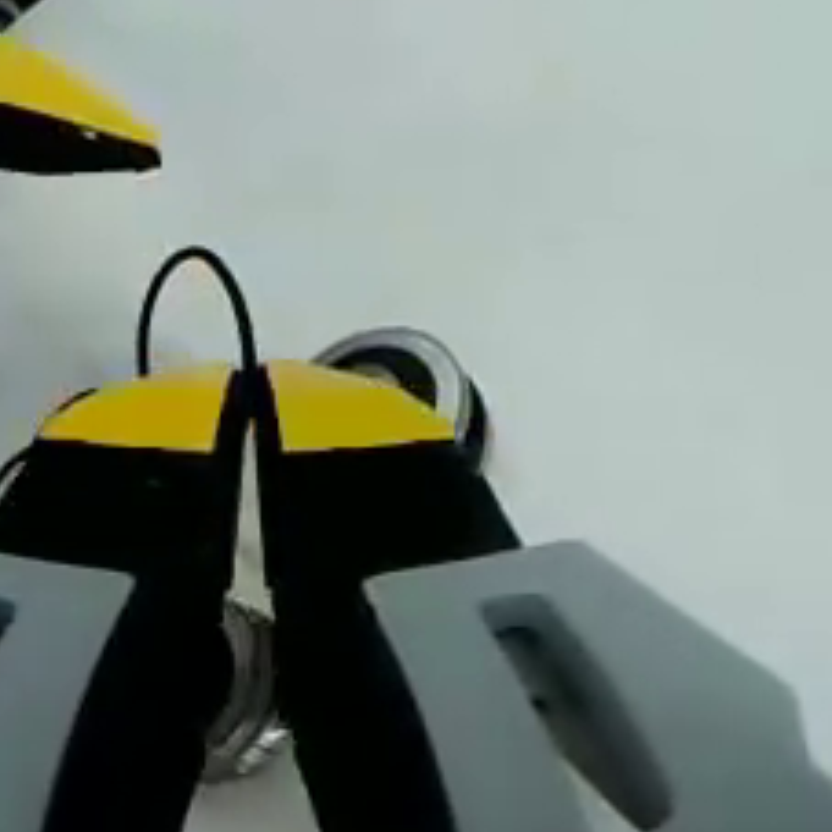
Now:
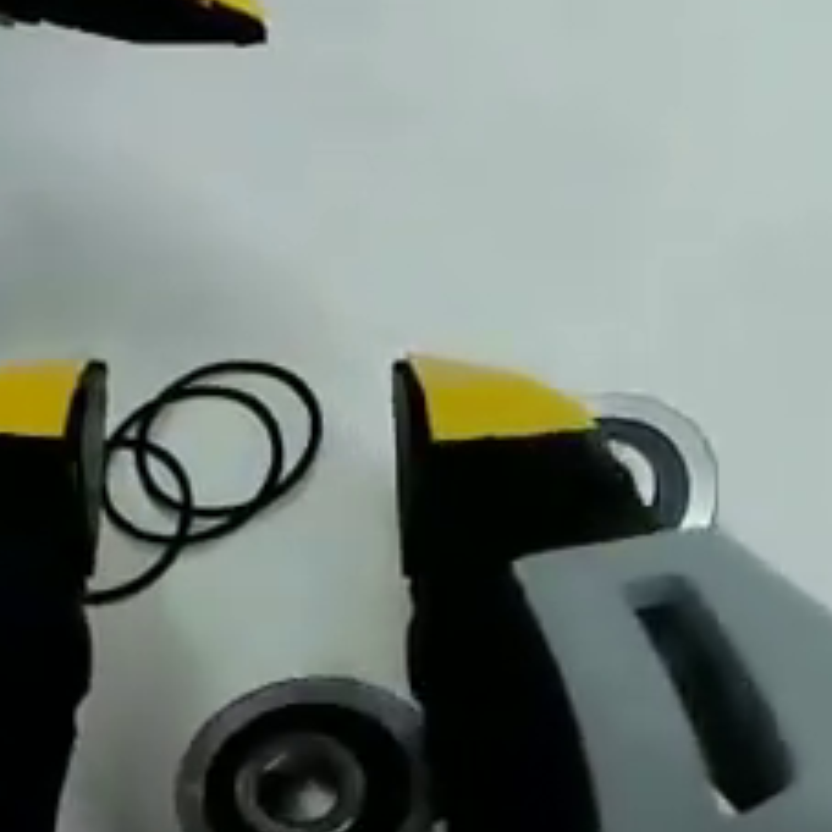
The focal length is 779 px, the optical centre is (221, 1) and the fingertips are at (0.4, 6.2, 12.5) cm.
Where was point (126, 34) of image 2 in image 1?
[31, 168]
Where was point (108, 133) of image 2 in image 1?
[80, 222]
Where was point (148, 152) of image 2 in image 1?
[118, 232]
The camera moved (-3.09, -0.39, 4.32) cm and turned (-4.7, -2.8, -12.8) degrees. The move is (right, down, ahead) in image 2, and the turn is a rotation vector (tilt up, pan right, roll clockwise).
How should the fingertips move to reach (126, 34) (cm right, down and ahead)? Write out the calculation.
Same point in image 1: (31, 168)
Lens distortion: too large to triangulate
Depth by eye ≈ 18.2 cm
Right of the camera = (x - centre x) × depth / focal length = (126 - 221) × 18.2 / 779 = -2.2 cm
Down from the camera = (y - centre y) × depth / focal length = (34 - 1) × 18.2 / 779 = 0.8 cm
Offset = (right, down, depth) - fingertips = (-2.2, 0.8, 18.2) - (0.4, 6.2, 12.5) = (-2.6, -5.4, 5.7) cm
If I closed now, would that point be between the fingertips? no
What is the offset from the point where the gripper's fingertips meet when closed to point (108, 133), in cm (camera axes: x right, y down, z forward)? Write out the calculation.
Same point in image 1: (80, 222)
Lens distortion: too large to triangulate
Depth by eye ≈ 30.5 cm
Right of the camera ≈ -4.5 cm
Down from the camera ≈ 5.3 cm
Offset = (right, down, depth) - fingertips = (-4.5, 5.3, 30.5) - (0.4, 6.2, 12.5) = (-4.9, -0.9, 18.0) cm
If I closed now, would that point be between the fingertips? no
